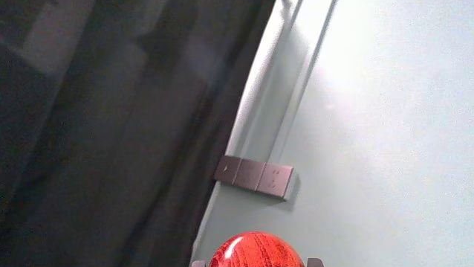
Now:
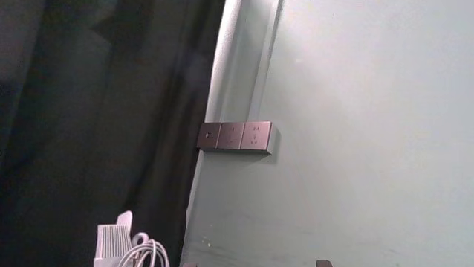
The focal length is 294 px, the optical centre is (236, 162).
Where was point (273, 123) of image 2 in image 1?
[294, 169]
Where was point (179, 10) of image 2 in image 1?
[215, 41]
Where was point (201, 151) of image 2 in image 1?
[218, 183]
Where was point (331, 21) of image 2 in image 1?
[369, 72]
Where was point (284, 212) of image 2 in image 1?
hidden
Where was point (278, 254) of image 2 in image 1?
out of view
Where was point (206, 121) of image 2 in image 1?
[227, 154]
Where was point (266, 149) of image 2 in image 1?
[283, 195]
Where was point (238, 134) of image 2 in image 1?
[256, 174]
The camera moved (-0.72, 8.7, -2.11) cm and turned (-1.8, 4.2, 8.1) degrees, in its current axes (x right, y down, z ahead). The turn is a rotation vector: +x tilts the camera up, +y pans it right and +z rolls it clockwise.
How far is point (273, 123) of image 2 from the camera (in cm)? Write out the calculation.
Same point in image 1: (294, 169)
Lens distortion: small
Corrected for the turn = (294, 169) rotated by (1.8, -4.2, -8.1) degrees = (272, 153)
Shift in y = 153 - 123 = 30 px
Pixels from centre = 153 - 162 = -9 px
Depth = (focal length × move down - pixels from centre × move ahead) / shift = (294 × 8.7 - (-9) × (-2.11)) / 30 = (2557.8 - 18.99) / 30 = 2538.81 / 30 = 84.6 cm
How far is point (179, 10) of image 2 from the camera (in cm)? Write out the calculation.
Same point in image 1: (215, 41)
Lens distortion: small
Corrected for the turn = (215, 41) rotated by (1.8, -4.2, -8.1) degrees = (175, 35)
Shift in y = 35 - 10 = 25 px
Pixels from centre = 35 - 162 = -127 px
Depth = (focal length × move down - pixels from centre × move ahead) / shift = (294 × 8.7 - (-127) × (-2.11)) / 25 = (2557.8 - 267.97) / 25 = 2289.83 / 25 = 91.6 cm
